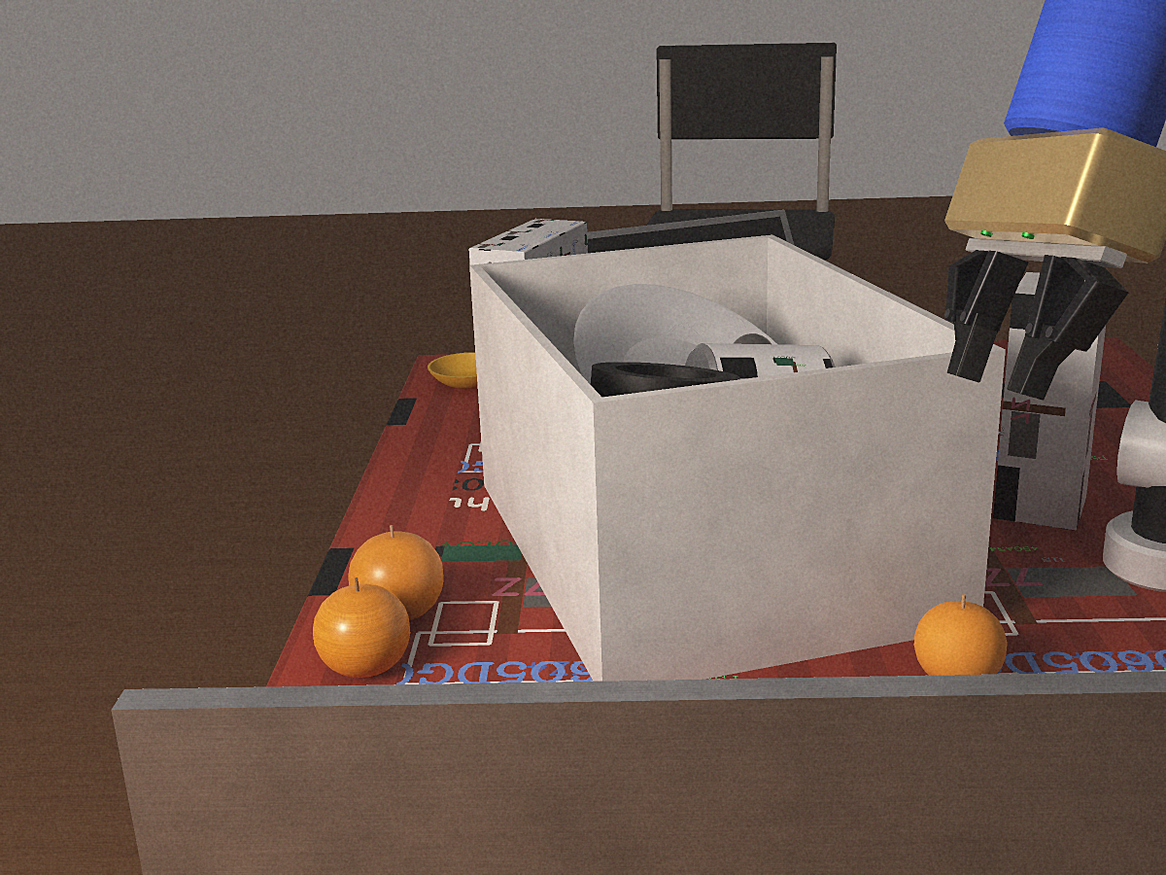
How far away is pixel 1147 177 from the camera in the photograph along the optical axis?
498 mm

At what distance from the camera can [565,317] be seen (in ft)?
4.054

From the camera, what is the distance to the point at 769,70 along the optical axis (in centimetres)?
308.4

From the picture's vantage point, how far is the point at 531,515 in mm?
1077

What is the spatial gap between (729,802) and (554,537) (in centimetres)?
33.6

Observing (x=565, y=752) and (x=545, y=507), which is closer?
(x=565, y=752)

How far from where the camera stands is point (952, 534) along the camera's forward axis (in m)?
0.957

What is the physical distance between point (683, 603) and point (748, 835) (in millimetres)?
223

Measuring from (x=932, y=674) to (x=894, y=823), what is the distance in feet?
0.706

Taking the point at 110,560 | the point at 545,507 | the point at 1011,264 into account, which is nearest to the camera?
the point at 1011,264

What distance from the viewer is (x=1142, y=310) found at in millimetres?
3907

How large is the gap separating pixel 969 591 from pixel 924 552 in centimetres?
5.6

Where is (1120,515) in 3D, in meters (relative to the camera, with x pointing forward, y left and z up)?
(1.088, -0.446, -0.065)

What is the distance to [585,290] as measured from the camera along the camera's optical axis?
4.042 ft

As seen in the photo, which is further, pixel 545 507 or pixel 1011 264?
pixel 545 507

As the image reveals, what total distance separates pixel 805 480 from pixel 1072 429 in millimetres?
337

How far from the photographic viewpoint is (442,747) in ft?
2.294

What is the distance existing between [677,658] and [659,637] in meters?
0.024

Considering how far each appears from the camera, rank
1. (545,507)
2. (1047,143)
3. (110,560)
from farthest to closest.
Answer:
(110,560), (545,507), (1047,143)

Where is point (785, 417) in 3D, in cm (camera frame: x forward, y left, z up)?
(88.5, -13.7, 1.3)

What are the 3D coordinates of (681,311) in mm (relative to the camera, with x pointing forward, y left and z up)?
(1174, -88, 113)

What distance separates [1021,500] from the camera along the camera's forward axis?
45.47 inches

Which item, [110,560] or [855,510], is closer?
[855,510]
